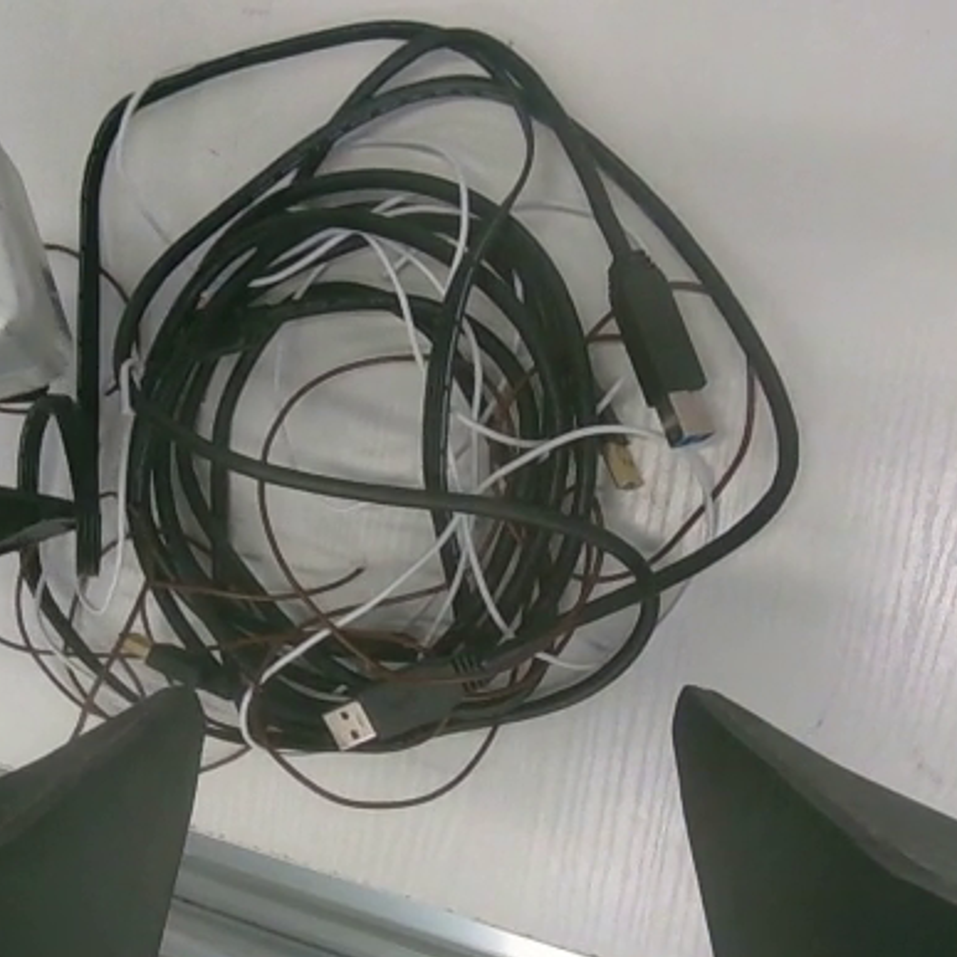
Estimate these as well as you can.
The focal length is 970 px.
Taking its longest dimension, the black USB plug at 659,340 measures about 0.05 metres.
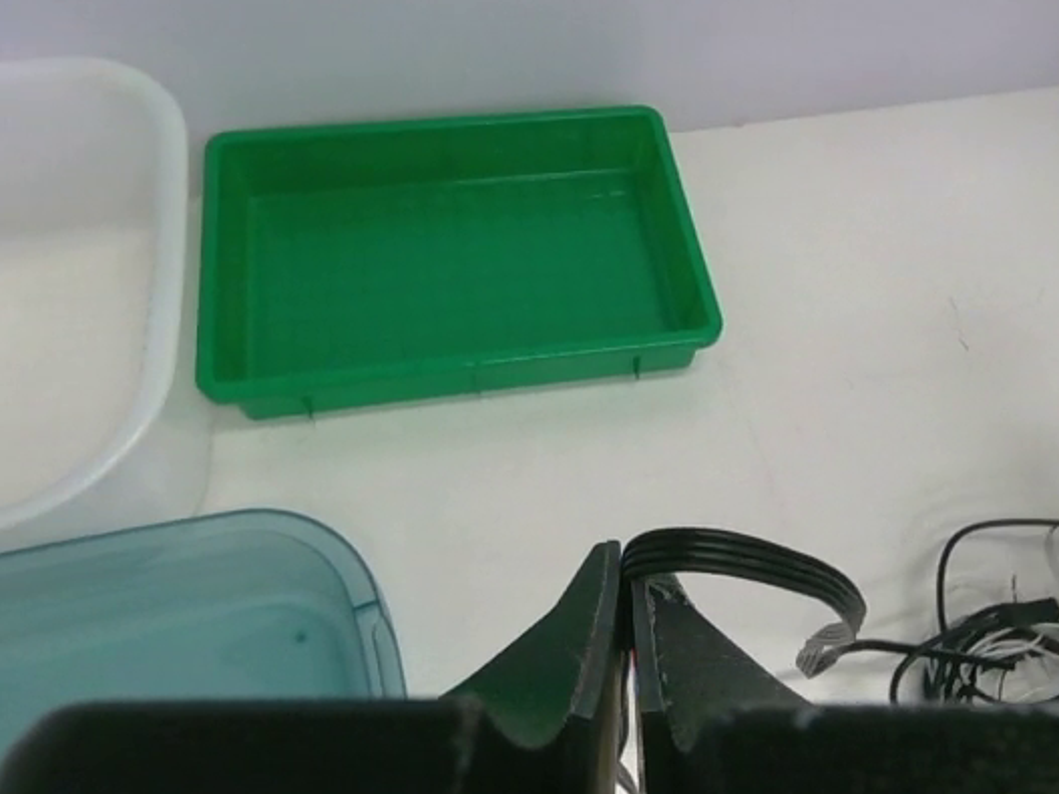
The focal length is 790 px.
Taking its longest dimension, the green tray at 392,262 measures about 0.37 metres.
